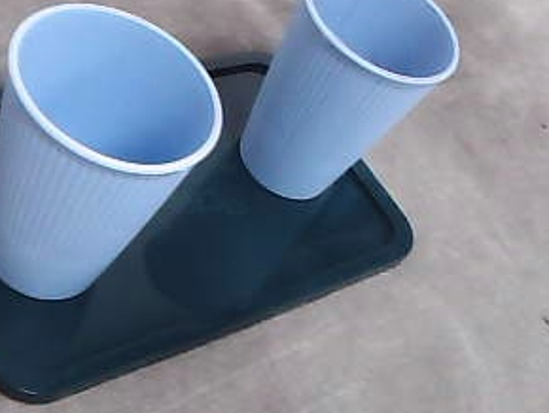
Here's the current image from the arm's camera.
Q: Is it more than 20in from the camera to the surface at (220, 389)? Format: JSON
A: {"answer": false}
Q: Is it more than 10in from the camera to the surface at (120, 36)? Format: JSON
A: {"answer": true}
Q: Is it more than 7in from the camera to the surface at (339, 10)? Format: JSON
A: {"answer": true}
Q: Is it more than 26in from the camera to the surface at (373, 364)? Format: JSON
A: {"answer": false}
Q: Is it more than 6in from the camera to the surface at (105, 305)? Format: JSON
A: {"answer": true}
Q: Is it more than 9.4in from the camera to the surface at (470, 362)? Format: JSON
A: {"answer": true}
